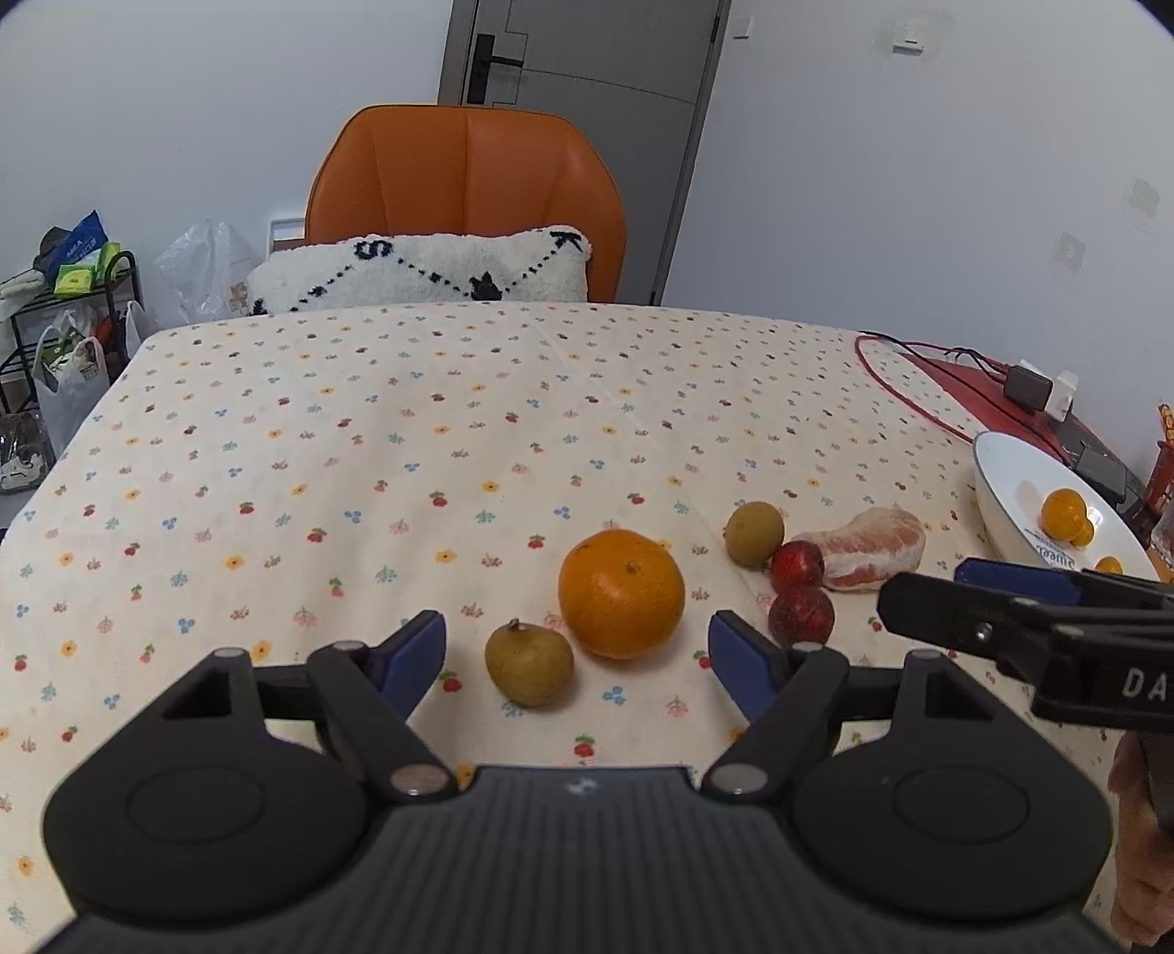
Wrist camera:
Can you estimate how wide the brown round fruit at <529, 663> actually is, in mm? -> Maybe 27 millimetres.
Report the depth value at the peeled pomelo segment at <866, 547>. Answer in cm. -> About 22.2 centimetres.
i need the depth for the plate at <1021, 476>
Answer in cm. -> The depth is 31.7 centimetres.
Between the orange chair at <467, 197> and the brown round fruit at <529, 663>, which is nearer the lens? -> Closer: the brown round fruit
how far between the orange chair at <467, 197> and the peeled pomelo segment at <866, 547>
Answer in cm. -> My estimate is 75.7 centimetres.
